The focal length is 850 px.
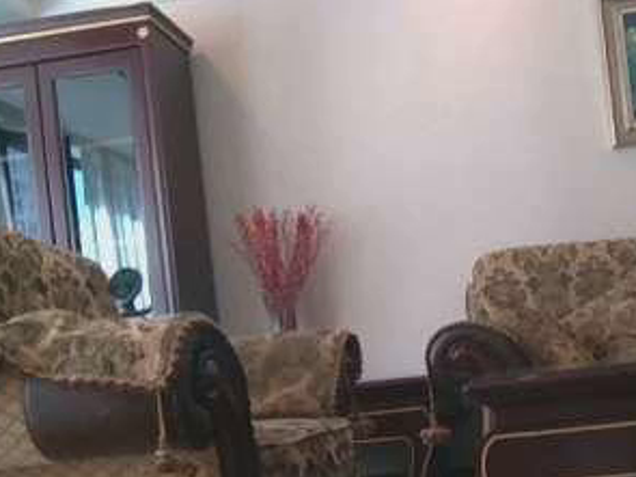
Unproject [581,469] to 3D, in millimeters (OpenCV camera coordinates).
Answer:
(458, 403, 1411)

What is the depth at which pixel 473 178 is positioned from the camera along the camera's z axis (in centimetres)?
362.8

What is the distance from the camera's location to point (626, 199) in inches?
135.86

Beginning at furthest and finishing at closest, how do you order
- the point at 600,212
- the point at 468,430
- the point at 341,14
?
the point at 341,14
the point at 600,212
the point at 468,430

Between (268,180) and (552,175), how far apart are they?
1.232 metres

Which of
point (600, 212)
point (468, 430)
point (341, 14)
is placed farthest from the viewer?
point (341, 14)

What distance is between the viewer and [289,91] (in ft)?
12.741

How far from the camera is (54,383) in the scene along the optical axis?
1293 millimetres

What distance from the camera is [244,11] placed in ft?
13.071

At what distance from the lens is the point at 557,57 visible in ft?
11.820

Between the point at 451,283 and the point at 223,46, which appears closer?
the point at 451,283

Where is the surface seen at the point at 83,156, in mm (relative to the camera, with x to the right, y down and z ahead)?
(-927, -314, 3686)

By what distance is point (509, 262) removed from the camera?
128.34 inches

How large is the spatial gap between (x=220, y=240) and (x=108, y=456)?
2564 millimetres

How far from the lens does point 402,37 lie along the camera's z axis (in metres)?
3.787

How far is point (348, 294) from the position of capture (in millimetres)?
3698

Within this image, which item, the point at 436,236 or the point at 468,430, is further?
the point at 436,236

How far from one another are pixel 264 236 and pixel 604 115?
4.926 ft

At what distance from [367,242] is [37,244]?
1.761m

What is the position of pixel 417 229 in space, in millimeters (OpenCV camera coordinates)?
(426, -35, 3660)

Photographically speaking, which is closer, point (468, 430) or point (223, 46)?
point (468, 430)

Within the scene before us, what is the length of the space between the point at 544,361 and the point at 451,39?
166.4cm

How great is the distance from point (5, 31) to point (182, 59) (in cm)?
67.5
